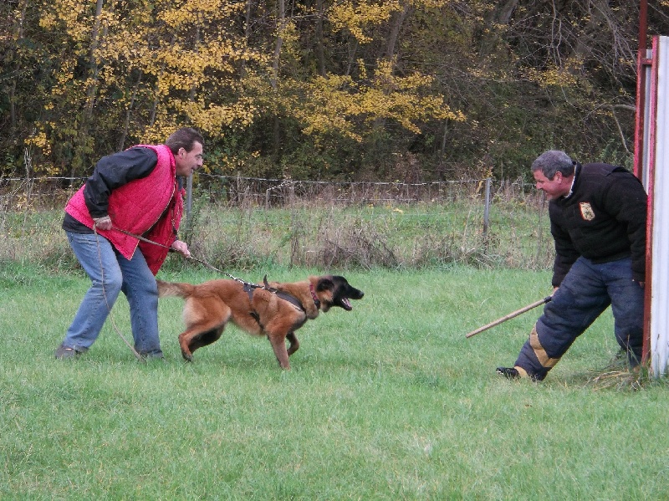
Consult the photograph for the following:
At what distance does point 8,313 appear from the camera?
18.1 meters

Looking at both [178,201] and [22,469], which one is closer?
[22,469]

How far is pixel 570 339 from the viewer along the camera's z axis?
13.3 meters

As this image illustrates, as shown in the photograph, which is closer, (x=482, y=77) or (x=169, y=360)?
(x=169, y=360)

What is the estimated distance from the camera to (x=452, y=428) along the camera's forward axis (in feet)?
33.2

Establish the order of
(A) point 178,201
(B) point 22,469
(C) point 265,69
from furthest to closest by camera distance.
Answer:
(C) point 265,69 > (A) point 178,201 > (B) point 22,469

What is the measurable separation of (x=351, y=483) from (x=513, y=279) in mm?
15778

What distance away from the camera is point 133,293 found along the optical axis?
560 inches

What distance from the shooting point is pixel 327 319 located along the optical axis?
1884 centimetres

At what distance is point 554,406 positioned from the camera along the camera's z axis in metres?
11.2

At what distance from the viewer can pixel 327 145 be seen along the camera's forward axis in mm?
50937

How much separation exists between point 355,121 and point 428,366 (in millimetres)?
36118

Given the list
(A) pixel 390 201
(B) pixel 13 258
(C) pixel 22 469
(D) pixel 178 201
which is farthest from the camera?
(A) pixel 390 201

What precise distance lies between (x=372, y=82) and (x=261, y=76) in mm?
3824

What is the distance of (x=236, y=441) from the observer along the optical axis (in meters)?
9.56

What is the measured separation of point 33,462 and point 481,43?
47.1m

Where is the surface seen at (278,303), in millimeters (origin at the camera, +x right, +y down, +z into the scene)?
(-483, 457, 14516)

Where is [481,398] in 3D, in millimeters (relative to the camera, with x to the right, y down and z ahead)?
(1028, 1037, 11711)

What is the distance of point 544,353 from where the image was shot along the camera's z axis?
13.3 m

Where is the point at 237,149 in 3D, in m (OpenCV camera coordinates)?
(-2.89, -3.03, 50.06)

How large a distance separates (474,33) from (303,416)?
148 ft

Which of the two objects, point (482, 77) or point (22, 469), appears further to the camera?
point (482, 77)

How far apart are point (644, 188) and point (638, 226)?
4.46 ft
